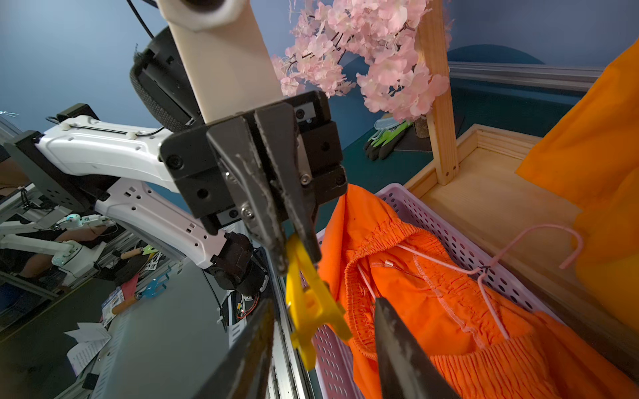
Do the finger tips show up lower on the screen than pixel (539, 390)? no
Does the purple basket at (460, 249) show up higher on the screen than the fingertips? yes
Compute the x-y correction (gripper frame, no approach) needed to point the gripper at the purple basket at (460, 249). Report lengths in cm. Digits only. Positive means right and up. +20.5, -13.4
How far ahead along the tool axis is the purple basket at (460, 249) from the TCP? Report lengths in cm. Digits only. 19.6
